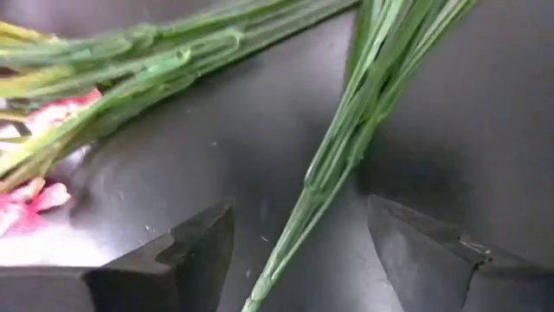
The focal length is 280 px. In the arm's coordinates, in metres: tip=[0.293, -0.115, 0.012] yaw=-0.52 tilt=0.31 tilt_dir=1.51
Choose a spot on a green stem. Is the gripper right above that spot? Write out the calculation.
Green stem: at (299, 217)
Going straight down, the gripper lands at: (307, 198)
Error right in the image ≈ -0.004 m
Error up in the image ≈ -0.008 m
Image right, in the arm's axes = (cos(yaw), sin(yaw)) = (cos(-0.52), sin(-0.52)) = (0.868, -0.497)
Image up, in the arm's axes = (-sin(yaw), cos(yaw)) = (0.497, 0.868)
Move = error right * image right + error up * image up = -0.004 * (0.868, -0.497) + (-0.008) * (0.497, 0.868) = (-0.007, -0.005) m
New position = tip + move = (0.293, -0.115) + (-0.007, -0.005) = (0.286, -0.120) m
Length of the move = sqrt((-0.007)^2 + (-0.005)^2) = 0.009 m
Lined up (within 0.02 m)? 0.009 < 0.02, so yes
